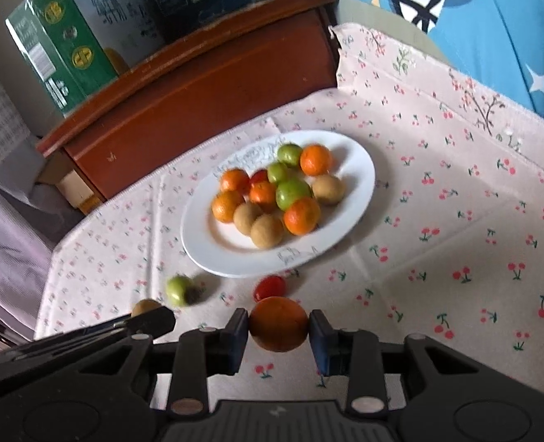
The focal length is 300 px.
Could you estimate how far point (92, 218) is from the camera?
46.7 centimetres

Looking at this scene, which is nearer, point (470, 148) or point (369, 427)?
point (369, 427)

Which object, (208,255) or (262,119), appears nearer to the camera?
(208,255)

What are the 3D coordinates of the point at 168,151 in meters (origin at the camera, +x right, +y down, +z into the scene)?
(-0.161, -0.110, 0.456)

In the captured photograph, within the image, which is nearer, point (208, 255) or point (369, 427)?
point (369, 427)

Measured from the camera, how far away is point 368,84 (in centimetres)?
36.9

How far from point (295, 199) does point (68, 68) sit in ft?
1.19

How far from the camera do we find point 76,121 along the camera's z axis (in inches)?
14.32

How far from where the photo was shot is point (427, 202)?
0.783ft

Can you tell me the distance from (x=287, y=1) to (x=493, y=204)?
13.59 inches

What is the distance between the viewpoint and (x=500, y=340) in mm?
141

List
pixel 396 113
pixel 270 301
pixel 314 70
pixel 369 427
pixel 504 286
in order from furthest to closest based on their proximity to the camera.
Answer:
pixel 314 70, pixel 396 113, pixel 504 286, pixel 270 301, pixel 369 427

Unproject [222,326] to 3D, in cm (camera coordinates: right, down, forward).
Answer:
(-4.0, 8.5, 23.6)

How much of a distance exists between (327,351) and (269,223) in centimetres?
16.9

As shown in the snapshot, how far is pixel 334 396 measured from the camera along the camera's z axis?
0.541 ft

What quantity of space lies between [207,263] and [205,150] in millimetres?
238

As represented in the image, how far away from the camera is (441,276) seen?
0.19m

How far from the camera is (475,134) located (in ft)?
0.71

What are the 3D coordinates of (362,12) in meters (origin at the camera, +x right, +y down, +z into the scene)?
(0.107, -0.256, 0.299)

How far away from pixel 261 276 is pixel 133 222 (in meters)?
0.24

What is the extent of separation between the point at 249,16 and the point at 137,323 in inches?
14.84

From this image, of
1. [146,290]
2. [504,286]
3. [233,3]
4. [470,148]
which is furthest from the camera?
[233,3]

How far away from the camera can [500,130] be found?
18.6 cm
